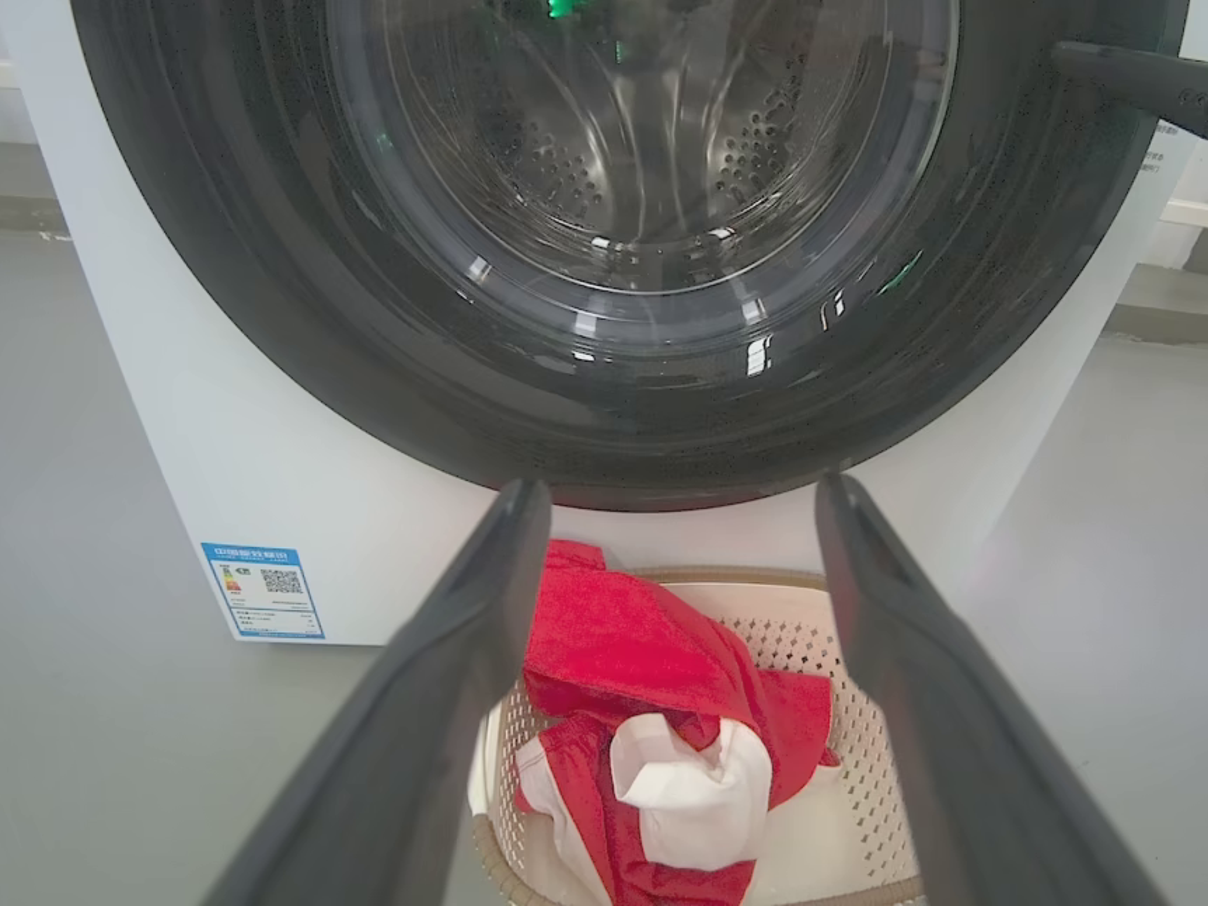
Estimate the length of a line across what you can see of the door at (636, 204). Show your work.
True size ≈ 47.4 cm
Opposite edges: (147, 204), (1123, 204)
Apparent size = 1123 − 147 = 976 px
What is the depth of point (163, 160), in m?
0.302
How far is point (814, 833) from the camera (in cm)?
49.5
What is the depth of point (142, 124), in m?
0.290
